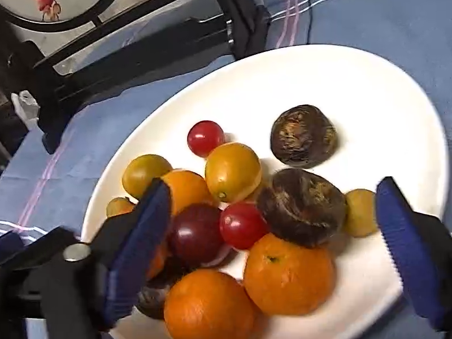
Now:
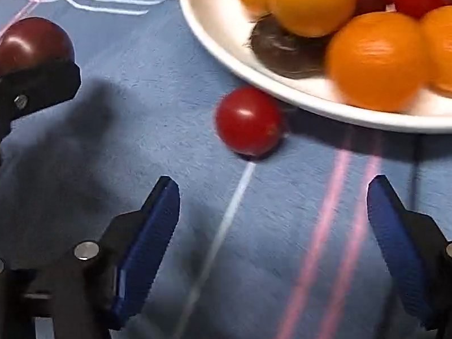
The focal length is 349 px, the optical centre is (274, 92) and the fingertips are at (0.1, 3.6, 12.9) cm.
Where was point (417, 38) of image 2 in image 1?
[230, 292]
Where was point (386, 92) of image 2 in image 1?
out of view
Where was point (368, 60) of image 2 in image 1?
[187, 333]
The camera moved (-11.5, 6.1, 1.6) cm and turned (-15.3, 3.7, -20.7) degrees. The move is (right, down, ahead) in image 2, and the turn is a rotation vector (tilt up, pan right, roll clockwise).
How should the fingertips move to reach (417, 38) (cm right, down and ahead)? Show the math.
In image 1: (230, 292)
Lens distortion: too large to triangulate
Depth ~ 13.1 cm
Right of the camera ~ 5.8 cm
Down from the camera ~ -2.2 cm
Offset = (right, down, depth) - fingertips = (5.8, -2.2, 13.1) - (0.1, 3.6, 12.9) = (5.7, -5.8, 0.2) cm
Would the fingertips close on that exact spot? no
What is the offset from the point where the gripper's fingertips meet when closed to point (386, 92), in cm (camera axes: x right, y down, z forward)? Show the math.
In image 1: out of view, so can't triangulate
Depth ~ 13.2 cm
Right of the camera ~ 4.4 cm
Down from the camera ~ 0.0 cm
Offset = (right, down, depth) - fingertips = (4.4, 0.0, 13.2) - (0.1, 3.6, 12.9) = (4.3, -3.6, 0.3) cm
Would the fingertips close on that exact spot? no
